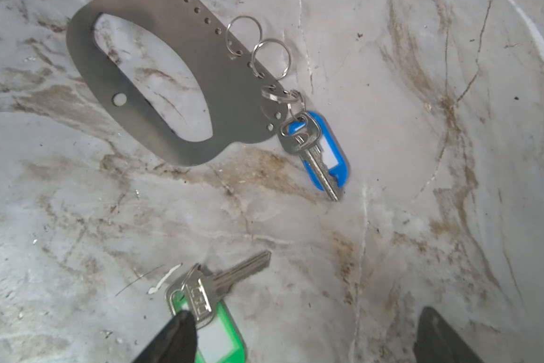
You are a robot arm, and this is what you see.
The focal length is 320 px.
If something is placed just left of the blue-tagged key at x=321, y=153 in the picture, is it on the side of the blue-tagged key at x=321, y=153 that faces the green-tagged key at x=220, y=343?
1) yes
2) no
1
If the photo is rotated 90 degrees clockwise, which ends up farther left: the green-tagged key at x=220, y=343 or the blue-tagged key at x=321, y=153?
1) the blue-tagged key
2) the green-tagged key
2
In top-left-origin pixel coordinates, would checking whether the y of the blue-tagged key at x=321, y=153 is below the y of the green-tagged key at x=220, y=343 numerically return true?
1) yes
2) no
1
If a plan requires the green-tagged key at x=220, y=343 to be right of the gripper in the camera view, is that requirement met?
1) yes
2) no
2
